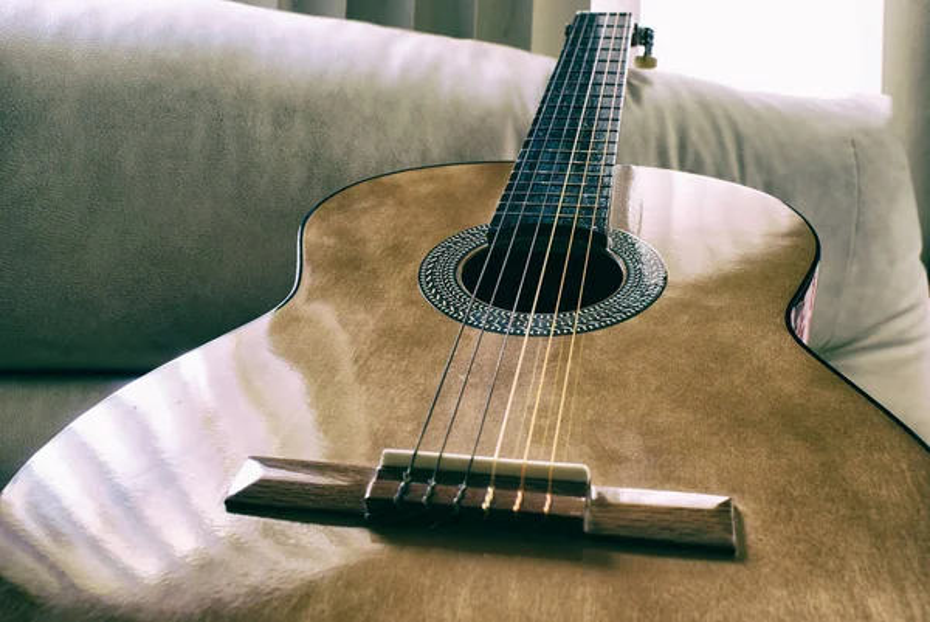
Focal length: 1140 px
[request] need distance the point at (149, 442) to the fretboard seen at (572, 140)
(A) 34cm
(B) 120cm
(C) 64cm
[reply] A
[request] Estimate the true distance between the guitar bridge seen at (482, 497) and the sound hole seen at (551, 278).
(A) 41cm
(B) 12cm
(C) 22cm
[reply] C
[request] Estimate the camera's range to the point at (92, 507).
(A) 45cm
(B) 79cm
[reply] A
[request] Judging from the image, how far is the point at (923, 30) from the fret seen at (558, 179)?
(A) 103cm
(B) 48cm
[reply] B
